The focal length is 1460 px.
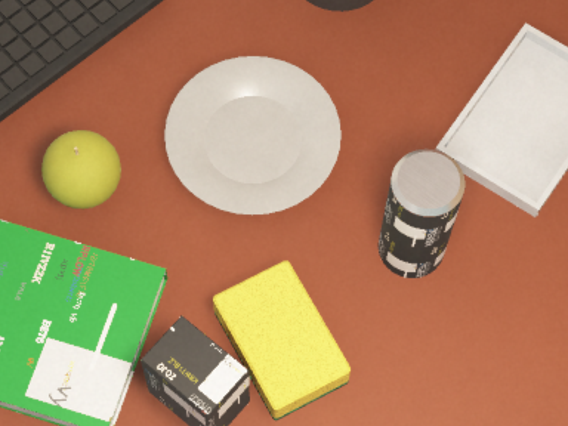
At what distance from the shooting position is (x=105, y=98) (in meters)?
1.217

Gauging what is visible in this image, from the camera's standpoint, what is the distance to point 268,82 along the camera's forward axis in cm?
121.3

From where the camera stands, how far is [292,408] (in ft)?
3.612

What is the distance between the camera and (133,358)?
1118mm

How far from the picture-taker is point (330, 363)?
1.093m

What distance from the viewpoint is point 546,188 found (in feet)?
3.849

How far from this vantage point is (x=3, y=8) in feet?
4.034

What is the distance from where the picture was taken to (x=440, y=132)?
1208mm

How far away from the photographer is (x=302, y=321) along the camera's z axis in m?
1.106
